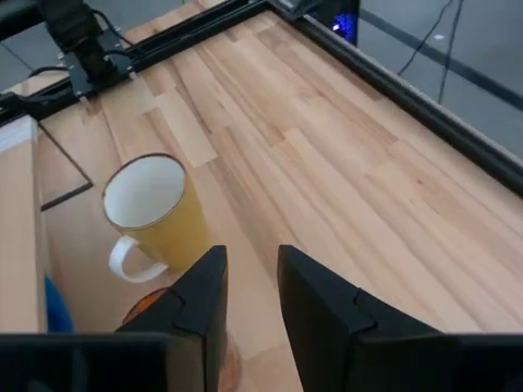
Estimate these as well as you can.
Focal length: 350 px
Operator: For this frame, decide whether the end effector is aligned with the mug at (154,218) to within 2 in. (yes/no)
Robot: no
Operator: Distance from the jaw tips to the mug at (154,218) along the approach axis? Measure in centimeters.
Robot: 22.5 cm
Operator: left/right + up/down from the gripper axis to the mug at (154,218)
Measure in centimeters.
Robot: left by 8.1 cm; down by 8.5 cm
